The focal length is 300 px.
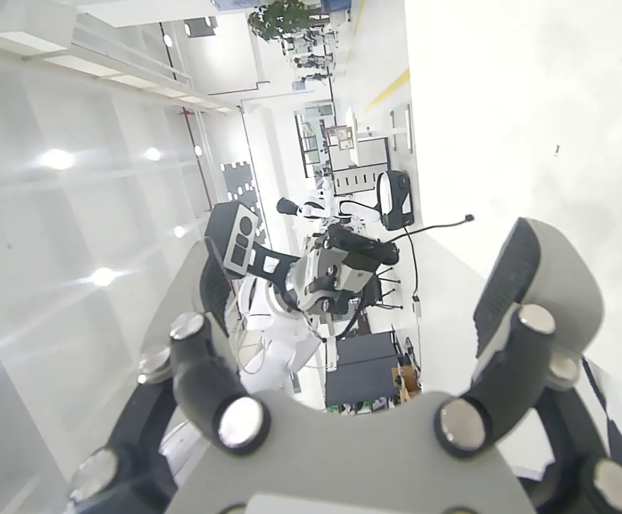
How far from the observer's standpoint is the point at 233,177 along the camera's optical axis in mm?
7335

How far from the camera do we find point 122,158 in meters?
5.742

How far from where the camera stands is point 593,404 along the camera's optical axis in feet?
3.526

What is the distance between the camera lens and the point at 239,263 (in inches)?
10.91

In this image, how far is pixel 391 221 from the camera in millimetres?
3002

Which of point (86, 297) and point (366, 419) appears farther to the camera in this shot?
point (86, 297)

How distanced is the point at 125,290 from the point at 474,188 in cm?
603.5

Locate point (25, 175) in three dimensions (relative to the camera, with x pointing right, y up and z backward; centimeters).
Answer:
(-380.5, 116.9, -451.4)

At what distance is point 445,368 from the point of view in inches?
116.19

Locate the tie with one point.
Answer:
(436,225)

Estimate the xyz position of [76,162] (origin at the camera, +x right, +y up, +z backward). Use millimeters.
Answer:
(-3615, 1538, -5070)

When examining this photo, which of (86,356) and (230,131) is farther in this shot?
(230,131)

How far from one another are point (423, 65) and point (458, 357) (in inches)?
103.00

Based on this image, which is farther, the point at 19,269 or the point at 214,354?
the point at 19,269

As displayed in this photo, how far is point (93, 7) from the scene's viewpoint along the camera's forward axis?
414.9 cm

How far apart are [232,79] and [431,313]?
6.601 m

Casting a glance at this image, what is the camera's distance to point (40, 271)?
456.0 centimetres

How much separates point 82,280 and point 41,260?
0.546 metres
